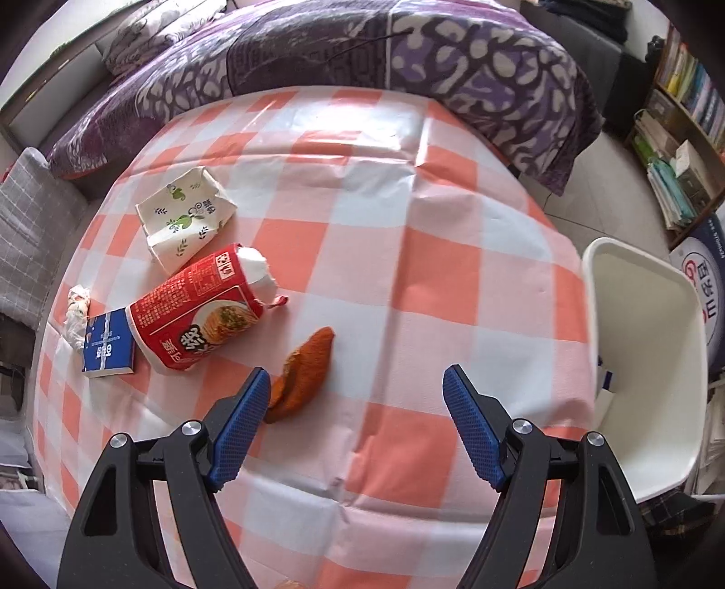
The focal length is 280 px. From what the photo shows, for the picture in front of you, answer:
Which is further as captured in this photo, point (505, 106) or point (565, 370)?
point (505, 106)

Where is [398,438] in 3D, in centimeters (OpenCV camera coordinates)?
(2.3, 7.7, 14.0)

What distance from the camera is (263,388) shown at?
0.341 ft

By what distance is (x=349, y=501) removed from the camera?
128 mm

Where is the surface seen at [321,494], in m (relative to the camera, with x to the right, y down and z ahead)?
(-0.021, 0.112, 0.132)

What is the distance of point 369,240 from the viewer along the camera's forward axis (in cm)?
18.4

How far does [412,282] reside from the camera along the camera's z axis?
17.1cm

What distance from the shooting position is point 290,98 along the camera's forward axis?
28.1cm

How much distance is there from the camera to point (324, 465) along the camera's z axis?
0.14 m

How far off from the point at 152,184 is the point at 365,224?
0.28 m

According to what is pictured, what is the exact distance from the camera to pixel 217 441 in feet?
0.22

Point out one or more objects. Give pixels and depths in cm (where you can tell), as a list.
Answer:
- checked table (385,227): 18.4 cm
- crumpled wrapper (77,308)
- small blue box (109,347)
- red noodle packet (200,313): 14.3 cm
- orange peel (299,376): 14.3 cm
- grey cushion (32,236)

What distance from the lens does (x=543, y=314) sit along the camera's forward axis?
152 mm

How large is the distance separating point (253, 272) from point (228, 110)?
31.3 cm

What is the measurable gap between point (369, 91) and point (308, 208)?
0.678 feet

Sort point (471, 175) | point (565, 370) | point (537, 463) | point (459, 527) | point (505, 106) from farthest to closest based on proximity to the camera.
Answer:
point (505, 106) > point (471, 175) > point (565, 370) > point (459, 527) > point (537, 463)

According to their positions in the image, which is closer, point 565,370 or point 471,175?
point 565,370

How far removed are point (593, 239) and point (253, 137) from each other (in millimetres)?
667
